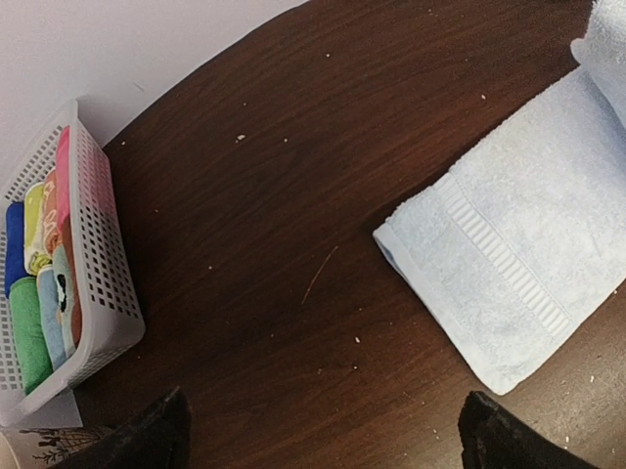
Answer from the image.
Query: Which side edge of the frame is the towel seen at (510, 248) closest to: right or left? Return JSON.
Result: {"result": "right"}
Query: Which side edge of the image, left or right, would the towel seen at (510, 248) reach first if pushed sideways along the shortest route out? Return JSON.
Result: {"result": "right"}
